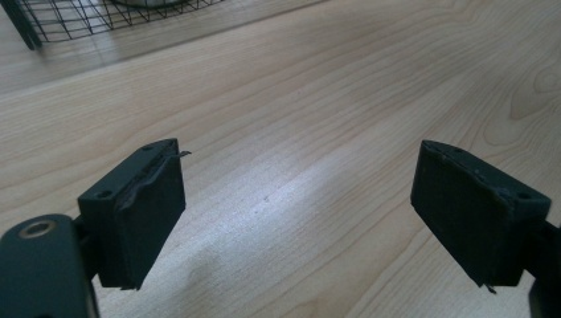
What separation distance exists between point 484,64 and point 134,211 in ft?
1.025

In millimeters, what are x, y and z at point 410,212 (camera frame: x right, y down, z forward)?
(75, 31, 164)

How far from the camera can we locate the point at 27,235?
0.204ft

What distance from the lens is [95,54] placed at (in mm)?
193

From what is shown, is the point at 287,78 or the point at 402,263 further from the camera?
the point at 287,78

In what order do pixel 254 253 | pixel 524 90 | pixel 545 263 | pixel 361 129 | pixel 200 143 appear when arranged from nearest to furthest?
pixel 545 263 → pixel 254 253 → pixel 200 143 → pixel 361 129 → pixel 524 90

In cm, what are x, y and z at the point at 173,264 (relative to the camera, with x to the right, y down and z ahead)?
(-4.9, 4.8, 13.1)

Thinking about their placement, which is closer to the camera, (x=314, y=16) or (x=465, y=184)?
(x=465, y=184)

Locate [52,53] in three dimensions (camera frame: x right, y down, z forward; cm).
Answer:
(-15.0, -6.9, 18.7)

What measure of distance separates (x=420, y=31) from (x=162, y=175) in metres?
0.287

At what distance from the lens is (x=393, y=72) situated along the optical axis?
23.3 cm

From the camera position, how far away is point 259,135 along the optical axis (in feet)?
0.583

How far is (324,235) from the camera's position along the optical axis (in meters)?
0.150

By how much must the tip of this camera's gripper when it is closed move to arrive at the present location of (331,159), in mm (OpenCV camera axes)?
(21, -2, 65)

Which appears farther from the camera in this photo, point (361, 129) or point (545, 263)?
point (361, 129)

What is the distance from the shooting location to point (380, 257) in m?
0.147

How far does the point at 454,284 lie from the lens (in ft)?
0.477

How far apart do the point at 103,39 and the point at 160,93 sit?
0.221 feet

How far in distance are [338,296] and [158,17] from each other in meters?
0.232

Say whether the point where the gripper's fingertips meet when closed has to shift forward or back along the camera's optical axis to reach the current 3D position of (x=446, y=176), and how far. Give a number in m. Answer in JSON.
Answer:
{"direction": "back", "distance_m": 0.027}

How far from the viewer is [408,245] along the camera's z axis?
0.153 m

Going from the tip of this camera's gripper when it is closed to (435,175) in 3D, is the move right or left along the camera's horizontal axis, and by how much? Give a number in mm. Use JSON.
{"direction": "right", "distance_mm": 39}

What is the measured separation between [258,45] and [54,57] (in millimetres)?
138

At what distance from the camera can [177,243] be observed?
137 millimetres

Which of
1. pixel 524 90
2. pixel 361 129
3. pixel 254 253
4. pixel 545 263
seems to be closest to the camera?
pixel 545 263

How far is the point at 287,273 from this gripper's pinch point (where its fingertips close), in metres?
0.059

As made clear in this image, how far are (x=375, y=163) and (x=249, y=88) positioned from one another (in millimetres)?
97
